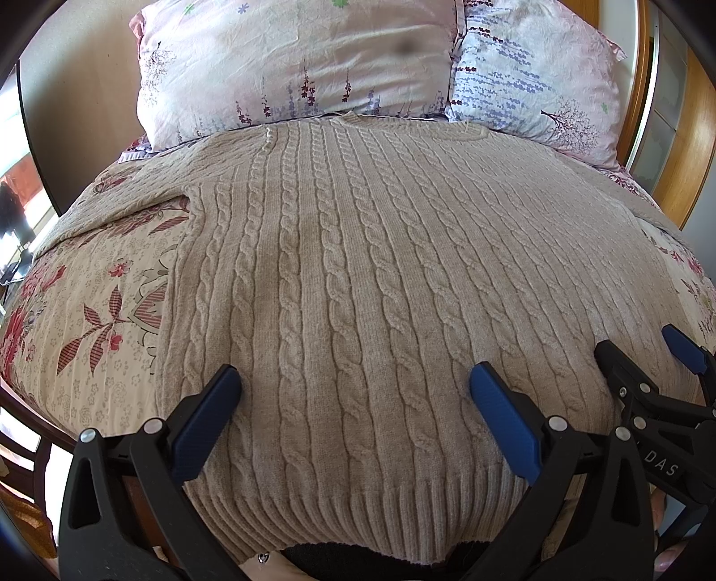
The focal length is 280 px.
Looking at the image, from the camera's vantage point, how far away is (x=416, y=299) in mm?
131

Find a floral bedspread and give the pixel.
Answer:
[90,304]

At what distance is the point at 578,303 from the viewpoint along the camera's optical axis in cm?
12.7

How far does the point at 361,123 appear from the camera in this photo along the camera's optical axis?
32.5 cm

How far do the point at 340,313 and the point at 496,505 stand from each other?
0.11 m

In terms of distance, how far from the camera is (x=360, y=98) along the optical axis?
13.12 inches

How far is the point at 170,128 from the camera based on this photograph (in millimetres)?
306

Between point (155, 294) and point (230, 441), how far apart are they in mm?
115

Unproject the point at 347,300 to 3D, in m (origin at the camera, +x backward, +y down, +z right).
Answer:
(-0.131, 0.004, -0.004)

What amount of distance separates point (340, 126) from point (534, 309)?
315 mm

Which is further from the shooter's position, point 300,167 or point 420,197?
point 300,167

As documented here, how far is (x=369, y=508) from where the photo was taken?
0.08 metres

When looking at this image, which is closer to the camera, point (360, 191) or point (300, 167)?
point (360, 191)

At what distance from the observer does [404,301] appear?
0.427 feet

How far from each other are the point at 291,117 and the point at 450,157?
9.88 inches

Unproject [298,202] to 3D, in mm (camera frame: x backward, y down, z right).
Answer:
(-189, -65, -42)

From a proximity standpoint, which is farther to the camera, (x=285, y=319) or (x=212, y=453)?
(x=285, y=319)

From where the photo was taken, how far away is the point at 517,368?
0.11m

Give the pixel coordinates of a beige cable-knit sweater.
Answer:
(358,277)
